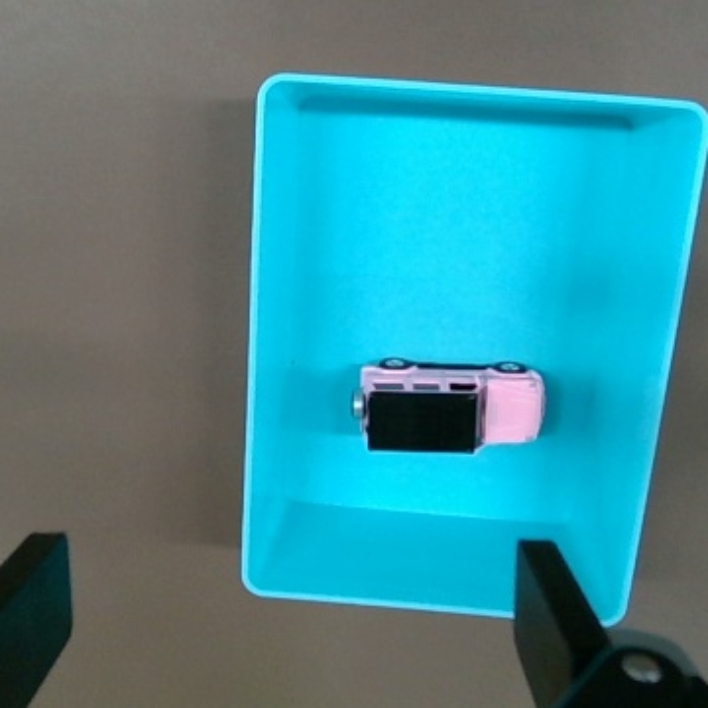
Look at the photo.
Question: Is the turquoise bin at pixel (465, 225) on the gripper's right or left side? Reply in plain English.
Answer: Right.

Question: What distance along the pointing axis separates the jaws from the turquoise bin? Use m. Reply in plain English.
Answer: Around 0.360 m to go.

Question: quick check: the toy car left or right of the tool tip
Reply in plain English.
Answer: The toy car? right.

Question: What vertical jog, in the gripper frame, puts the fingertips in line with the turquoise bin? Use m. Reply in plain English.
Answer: 0.054 m up relative to the gripper axis.

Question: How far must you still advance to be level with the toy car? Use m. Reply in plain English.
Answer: Looks like 0.325 m.

